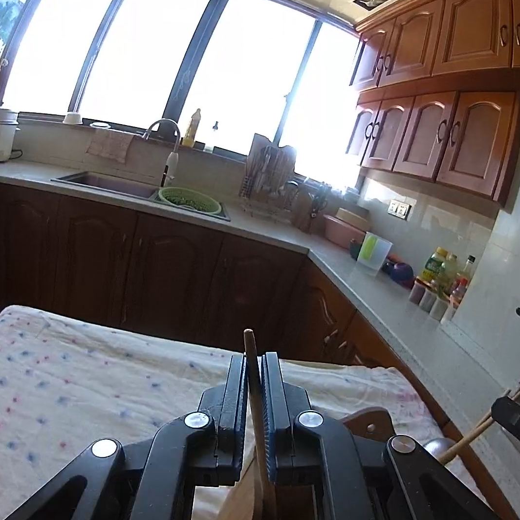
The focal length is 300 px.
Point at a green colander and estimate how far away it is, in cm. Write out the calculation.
Position in the image: (182, 197)
Opposite edges: (158, 192), (221, 206)
Size in pixels = sqrt((221 - 158)^2 + (206 - 192)^2) = 65 px
True size: about 29.8 cm
Distance = focal length * true size / size in pixels = 300 * 29.8 / 65 = 137.5 cm
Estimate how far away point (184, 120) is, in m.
1.56
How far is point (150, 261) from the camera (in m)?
1.17
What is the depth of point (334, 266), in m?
1.11
